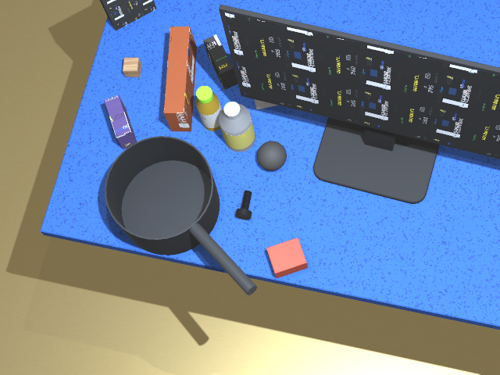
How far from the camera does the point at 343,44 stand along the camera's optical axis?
4.891 feet

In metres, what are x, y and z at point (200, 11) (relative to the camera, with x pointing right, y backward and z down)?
(-0.103, -2.018, -0.364)

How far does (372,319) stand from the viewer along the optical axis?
2.672 metres

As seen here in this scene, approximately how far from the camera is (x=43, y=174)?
2.915 meters

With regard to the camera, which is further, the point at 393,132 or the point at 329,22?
the point at 329,22

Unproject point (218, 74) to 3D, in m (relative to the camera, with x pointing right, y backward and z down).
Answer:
(-0.063, -1.932, -0.223)

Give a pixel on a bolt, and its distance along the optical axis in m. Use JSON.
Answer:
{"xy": [244, 207], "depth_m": 1.842}

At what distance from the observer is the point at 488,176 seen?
1837 millimetres

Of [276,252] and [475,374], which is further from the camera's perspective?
[475,374]

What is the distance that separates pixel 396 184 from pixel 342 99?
243mm

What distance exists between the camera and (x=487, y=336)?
2.626 m

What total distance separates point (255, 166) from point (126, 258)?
101.0 centimetres

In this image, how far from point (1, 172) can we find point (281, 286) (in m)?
0.916

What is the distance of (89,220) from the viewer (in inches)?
74.34

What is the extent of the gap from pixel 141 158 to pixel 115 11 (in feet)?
1.047

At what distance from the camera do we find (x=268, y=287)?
8.961 feet

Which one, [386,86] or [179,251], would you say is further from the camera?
[179,251]

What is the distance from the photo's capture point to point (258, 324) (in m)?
2.699

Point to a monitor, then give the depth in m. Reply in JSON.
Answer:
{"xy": [368, 98], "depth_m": 1.649}
